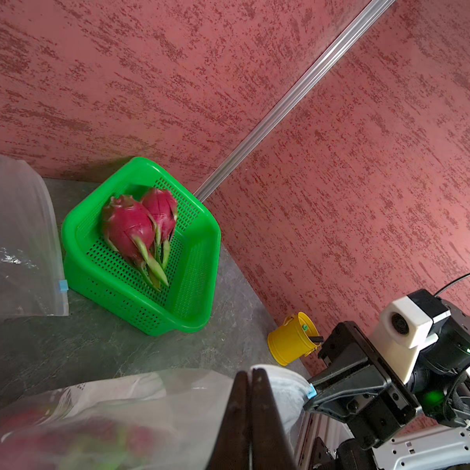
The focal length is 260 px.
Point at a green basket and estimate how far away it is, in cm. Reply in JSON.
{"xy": [103, 278], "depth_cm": 35.5}
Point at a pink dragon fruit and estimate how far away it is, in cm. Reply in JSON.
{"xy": [129, 226], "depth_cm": 47.5}
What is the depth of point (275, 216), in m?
0.891
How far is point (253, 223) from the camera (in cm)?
92.2
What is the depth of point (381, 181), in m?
0.764
